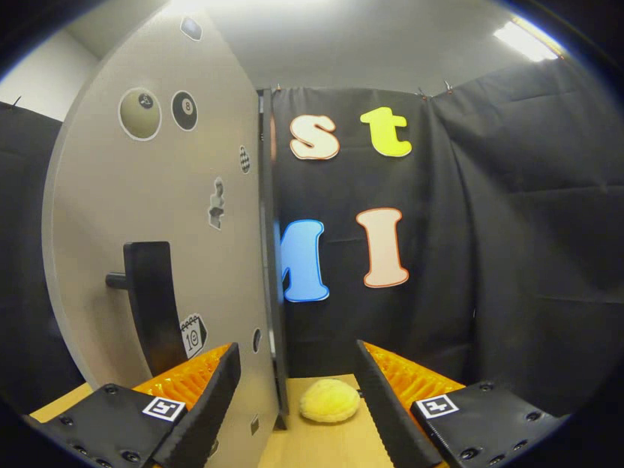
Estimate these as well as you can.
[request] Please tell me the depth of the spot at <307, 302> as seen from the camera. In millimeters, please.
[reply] It's about 830 mm away.
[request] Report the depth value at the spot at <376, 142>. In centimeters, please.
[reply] About 84.7 cm.
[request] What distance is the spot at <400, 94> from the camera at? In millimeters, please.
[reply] 851 mm or so.
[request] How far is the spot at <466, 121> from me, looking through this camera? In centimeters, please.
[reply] Roughly 68.9 cm from the viewpoint.
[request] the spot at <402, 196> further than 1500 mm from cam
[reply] Nope.
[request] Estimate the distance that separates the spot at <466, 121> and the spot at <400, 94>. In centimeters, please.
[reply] My estimate is 33.6 cm.
